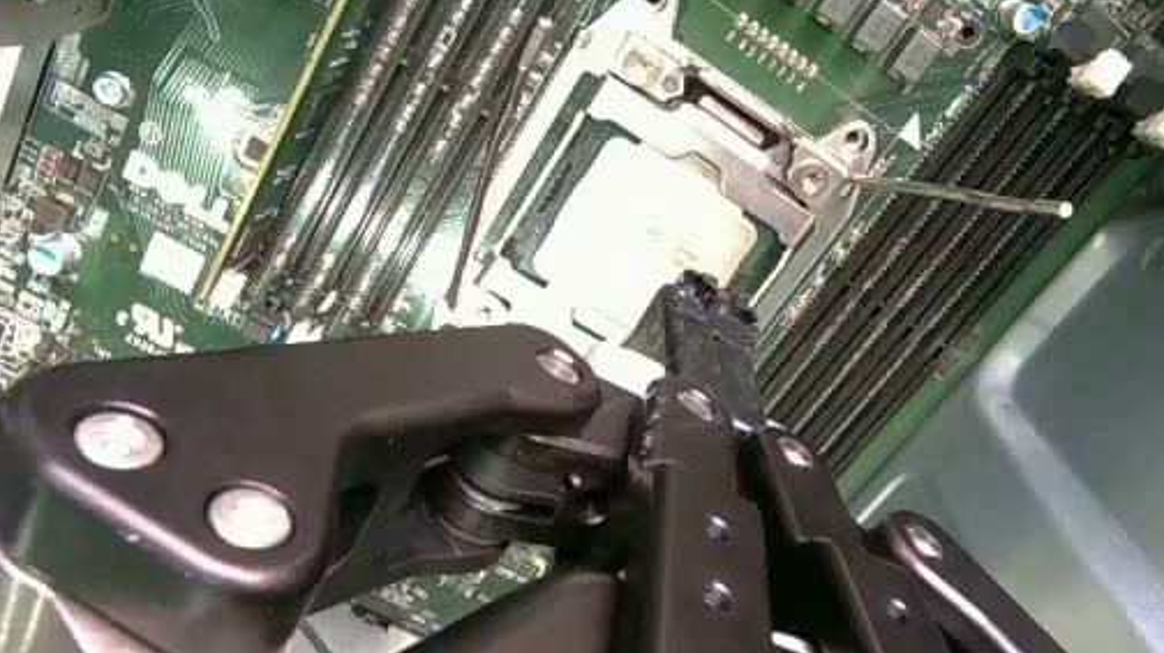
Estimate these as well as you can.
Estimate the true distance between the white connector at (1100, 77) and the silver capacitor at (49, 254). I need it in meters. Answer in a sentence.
Measured point to point, the white connector at (1100, 77) and the silver capacitor at (49, 254) are 0.240 m apart.
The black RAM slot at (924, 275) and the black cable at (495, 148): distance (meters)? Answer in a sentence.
distance from the black RAM slot at (924, 275) to the black cable at (495, 148) is roughly 0.109 m
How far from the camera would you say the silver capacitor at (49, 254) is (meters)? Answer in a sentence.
The scene depth at the silver capacitor at (49, 254) is 0.216 m.
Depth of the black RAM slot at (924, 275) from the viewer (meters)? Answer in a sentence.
The camera's distance to the black RAM slot at (924, 275) comes out to 0.227 m.
